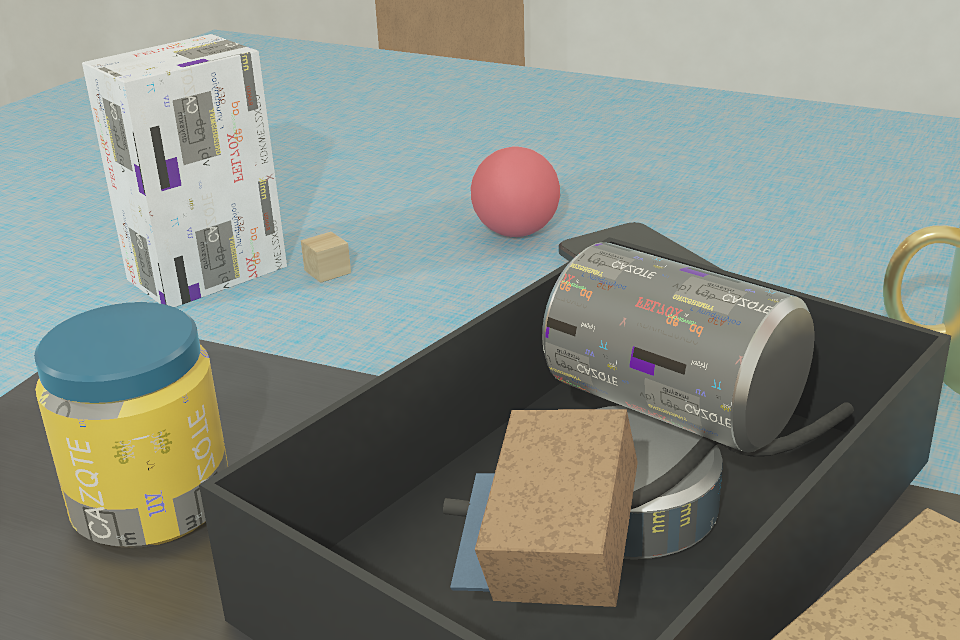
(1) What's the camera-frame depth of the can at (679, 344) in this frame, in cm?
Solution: Roughly 50.1 cm.
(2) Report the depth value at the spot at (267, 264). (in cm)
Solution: Roughly 80.9 cm.
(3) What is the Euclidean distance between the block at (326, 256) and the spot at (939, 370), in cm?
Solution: Roughly 41.4 cm.
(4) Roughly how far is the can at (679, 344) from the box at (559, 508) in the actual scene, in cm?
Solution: Roughly 11.1 cm.
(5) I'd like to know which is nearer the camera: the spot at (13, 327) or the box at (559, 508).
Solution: The box at (559, 508).
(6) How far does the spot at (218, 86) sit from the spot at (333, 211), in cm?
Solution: Roughly 19.3 cm.
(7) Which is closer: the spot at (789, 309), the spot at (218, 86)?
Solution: The spot at (789, 309).
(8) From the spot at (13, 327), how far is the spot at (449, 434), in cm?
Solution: Roughly 34.3 cm.
